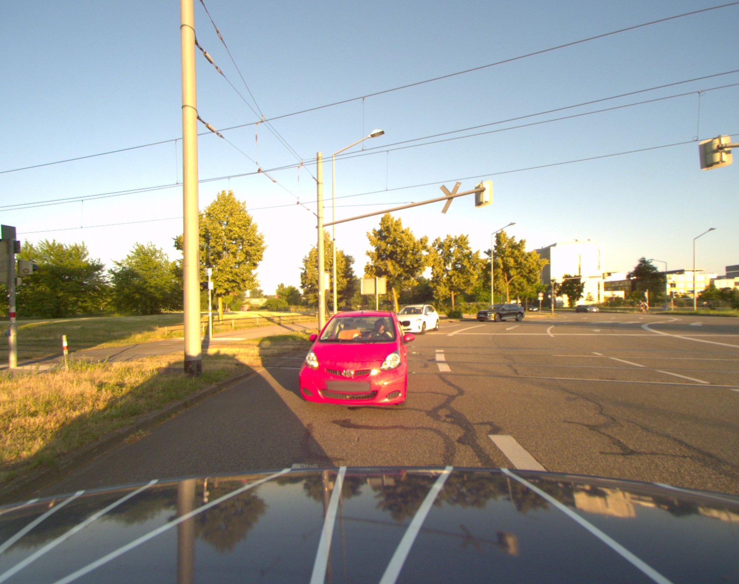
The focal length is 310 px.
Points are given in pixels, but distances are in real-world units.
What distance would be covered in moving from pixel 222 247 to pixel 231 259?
3.60 feet

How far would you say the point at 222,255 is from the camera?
73.0 ft

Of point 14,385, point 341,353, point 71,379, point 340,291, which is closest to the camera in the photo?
point 341,353

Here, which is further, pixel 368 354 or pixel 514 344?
pixel 514 344

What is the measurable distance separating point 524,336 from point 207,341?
1543 centimetres

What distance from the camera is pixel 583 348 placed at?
450 inches

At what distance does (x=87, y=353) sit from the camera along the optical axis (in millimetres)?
11346

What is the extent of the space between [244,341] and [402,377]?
12.4 meters

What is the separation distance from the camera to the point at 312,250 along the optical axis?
3124 cm

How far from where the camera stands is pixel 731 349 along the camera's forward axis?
10686 mm

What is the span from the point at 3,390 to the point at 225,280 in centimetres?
1543

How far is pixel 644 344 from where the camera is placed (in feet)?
39.6

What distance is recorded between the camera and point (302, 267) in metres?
32.4

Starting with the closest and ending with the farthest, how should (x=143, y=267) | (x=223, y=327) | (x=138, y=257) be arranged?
(x=223, y=327), (x=143, y=267), (x=138, y=257)

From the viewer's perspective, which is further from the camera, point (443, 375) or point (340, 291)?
point (340, 291)

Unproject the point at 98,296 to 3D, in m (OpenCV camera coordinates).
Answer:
(-35.31, 0.55, 37.88)

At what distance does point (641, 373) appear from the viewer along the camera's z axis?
7446 millimetres

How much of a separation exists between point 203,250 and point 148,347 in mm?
9778

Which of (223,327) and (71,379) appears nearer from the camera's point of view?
(71,379)

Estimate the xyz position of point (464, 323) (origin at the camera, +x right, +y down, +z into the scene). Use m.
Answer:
(7.85, 2.72, 27.24)

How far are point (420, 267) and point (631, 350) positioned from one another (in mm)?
15973

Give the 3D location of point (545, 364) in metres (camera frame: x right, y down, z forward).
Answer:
(4.56, 1.92, 8.58)

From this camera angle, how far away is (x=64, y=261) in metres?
35.3
